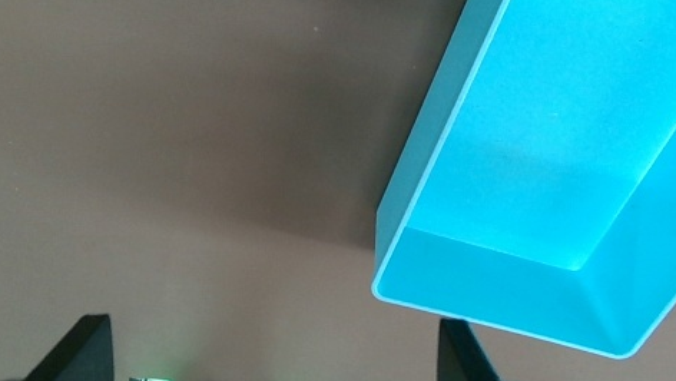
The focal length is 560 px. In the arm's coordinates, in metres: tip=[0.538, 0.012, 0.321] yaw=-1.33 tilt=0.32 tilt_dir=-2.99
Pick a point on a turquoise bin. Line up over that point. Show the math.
Turquoise bin: pixel (586, 156)
Going straight down, the gripper lands at: (310, 36)
Gap right in the picture ≈ 0.248 m
Gap up in the picture ≈ -0.111 m
Picture right, in the arm's axes = (cos(yaw), sin(yaw)) = (cos(-1.33), sin(-1.33)) = (0.238, -0.971)
Picture up, in the arm's axes = (-sin(yaw), cos(yaw)) = (0.971, 0.238)
Move = gap right × picture right + gap up × picture up = 0.248 × (0.238, -0.971) + (-0.111) × (0.971, 0.238) = (-0.049, -0.267) m
New position = tip + move = (0.538, 0.012) + (-0.049, -0.267) = (0.489, -0.255) m
Distance to move = √((-0.049)² + (-0.267)²) = 0.271 m
Already lined up (within 0.02 m)? 0.271 ≥ 0.02, so no
